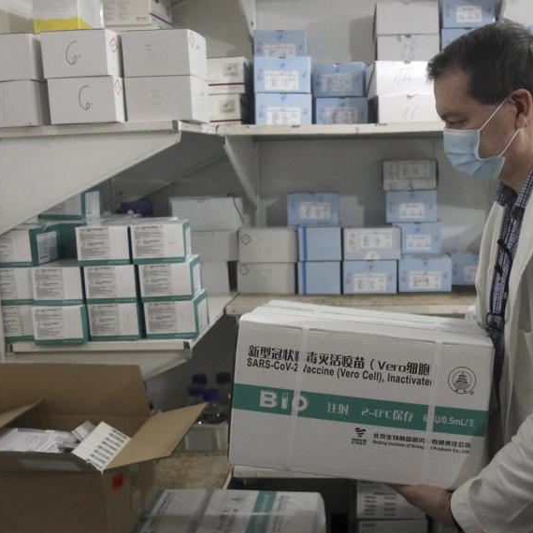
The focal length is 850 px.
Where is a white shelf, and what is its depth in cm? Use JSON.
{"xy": [124, 351], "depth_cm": 194.2}
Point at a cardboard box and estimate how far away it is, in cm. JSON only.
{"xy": [358, 399], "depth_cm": 144.4}
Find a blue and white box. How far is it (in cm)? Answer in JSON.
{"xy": [282, 75], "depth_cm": 229.1}
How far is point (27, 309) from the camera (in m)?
1.889
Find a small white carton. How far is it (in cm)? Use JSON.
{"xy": [164, 53], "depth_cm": 187.1}
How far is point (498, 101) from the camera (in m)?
1.435
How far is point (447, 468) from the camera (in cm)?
145.0
